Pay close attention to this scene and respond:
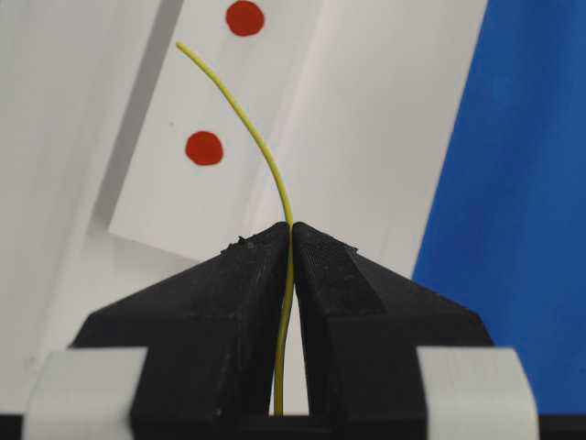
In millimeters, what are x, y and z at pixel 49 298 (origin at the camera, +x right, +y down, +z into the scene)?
(-105, 37, 262)

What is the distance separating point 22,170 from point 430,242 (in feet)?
0.642

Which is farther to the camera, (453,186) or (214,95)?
(453,186)

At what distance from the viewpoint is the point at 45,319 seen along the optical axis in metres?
0.261

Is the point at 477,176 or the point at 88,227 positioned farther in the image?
the point at 477,176

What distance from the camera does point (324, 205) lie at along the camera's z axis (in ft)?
0.923

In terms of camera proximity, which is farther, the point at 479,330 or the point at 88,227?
the point at 88,227

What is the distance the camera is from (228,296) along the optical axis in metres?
0.086

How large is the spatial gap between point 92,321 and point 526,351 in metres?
0.268

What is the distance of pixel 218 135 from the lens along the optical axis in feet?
0.837

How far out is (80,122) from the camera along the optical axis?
0.266m

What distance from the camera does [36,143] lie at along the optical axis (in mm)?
263

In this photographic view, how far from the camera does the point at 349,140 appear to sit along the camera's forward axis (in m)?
0.284

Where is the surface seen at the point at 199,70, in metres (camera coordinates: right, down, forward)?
(-0.037, -0.064, 0.254)

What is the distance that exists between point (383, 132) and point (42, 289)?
0.575 ft

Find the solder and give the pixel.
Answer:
[261,146]

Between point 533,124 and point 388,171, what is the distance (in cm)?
8.1

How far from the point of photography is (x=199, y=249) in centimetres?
25.3
